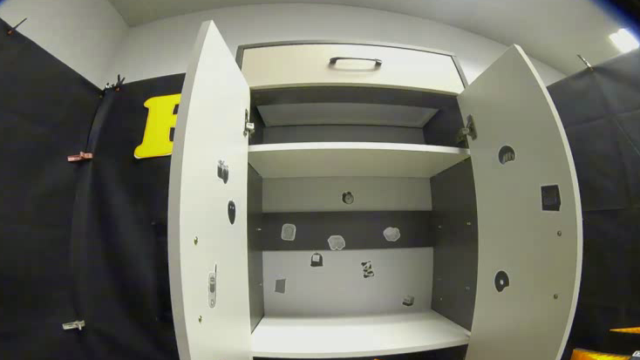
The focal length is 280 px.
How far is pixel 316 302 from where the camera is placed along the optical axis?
71.8 centimetres

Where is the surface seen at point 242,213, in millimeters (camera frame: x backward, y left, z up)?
(-478, 137, -66)

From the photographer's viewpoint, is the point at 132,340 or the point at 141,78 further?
the point at 141,78

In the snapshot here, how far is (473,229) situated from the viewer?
0.542 metres

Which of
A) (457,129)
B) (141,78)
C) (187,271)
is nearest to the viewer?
(187,271)

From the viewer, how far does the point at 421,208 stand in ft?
2.605

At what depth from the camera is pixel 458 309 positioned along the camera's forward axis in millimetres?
567

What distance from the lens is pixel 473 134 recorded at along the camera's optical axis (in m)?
0.521

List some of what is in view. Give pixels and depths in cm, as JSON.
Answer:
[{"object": "dark handle", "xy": [355, 59], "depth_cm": 59.8}, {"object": "white shoe cabinet", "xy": [354, 335], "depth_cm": 53.3}]

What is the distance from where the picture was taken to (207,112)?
342 millimetres

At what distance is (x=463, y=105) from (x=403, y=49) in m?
0.220

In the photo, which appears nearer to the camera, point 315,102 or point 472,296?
point 472,296

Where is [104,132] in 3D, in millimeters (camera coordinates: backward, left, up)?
(-901, 875, 282)

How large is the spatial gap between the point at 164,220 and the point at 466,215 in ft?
2.949

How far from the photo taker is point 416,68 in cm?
59.5

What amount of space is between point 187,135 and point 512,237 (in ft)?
1.659

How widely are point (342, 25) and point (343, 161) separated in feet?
3.270

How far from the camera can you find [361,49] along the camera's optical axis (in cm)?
61.3
